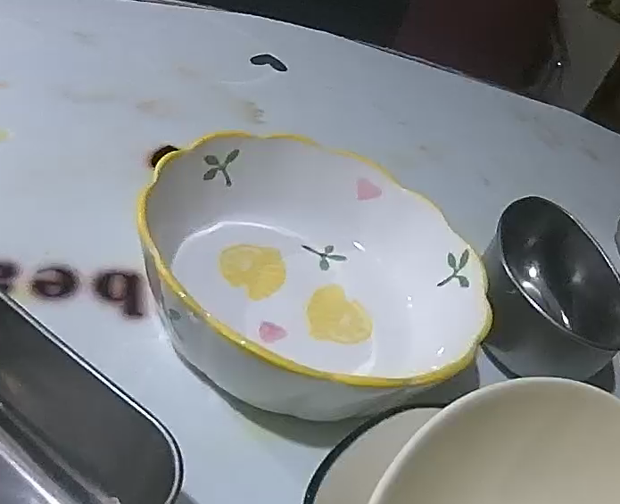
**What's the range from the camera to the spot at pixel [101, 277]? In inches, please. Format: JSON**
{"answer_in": 10.7}

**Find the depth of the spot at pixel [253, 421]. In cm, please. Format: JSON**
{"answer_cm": 24.1}

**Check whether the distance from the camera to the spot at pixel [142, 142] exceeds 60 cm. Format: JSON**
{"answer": false}

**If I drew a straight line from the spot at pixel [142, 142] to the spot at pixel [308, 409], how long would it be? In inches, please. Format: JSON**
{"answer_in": 7.6}

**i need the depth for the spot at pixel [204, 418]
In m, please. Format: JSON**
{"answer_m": 0.234}

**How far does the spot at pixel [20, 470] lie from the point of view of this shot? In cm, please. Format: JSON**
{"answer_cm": 19.3}

